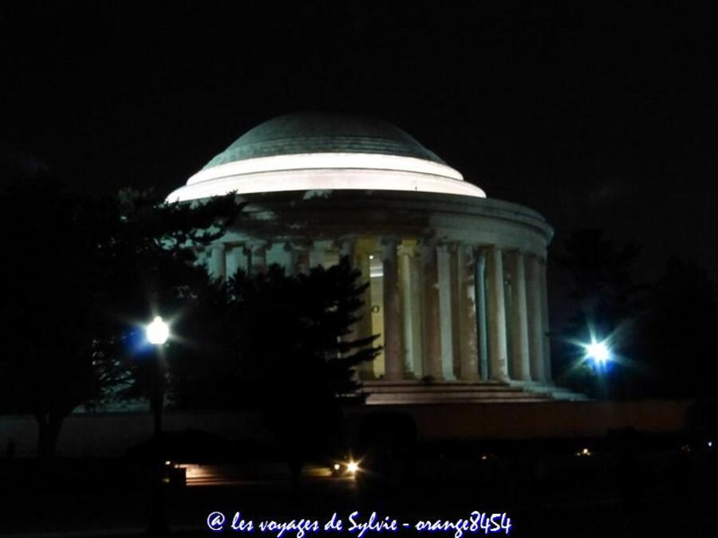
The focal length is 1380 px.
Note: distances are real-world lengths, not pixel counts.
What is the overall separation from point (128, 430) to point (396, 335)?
18899 mm

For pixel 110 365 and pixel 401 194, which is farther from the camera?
pixel 401 194

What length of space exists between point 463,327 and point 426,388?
6450mm

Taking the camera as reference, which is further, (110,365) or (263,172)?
(263,172)

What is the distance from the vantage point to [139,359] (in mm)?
54719

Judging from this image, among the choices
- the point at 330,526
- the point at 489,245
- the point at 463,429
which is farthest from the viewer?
the point at 489,245

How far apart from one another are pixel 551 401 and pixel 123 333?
2565 centimetres

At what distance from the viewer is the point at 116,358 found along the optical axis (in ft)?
179

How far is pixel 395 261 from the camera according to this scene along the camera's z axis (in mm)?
74188

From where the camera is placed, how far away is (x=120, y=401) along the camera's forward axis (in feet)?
205

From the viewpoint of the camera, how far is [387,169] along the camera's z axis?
77562 millimetres

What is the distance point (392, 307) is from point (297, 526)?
145ft

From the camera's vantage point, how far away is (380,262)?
79.9 meters

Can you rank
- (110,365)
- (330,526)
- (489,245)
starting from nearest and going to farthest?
(330,526) < (110,365) < (489,245)

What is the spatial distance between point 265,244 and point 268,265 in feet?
3.83

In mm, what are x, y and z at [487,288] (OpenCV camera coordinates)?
(7391, 1144, 79438)

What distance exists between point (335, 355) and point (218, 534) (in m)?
41.5

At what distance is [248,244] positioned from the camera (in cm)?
7462

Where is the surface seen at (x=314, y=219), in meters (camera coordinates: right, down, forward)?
(-2.35, -2.62, 73.44)

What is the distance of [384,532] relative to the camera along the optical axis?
2984 centimetres

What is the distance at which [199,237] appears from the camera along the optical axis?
206 ft

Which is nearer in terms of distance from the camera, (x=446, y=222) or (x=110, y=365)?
(x=110, y=365)

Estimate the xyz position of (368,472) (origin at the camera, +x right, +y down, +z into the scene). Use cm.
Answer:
(36, 725, 4934)
